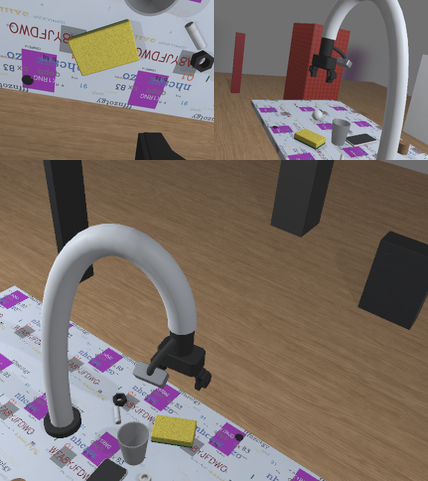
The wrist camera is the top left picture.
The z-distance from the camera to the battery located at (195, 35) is 286 millimeters.
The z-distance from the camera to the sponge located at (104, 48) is 284 millimeters.
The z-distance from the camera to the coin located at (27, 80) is 338 millimeters.
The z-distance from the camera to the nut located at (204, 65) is 318 millimeters.
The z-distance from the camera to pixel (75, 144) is 1459 millimeters.
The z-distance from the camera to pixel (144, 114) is 1312 millimeters.
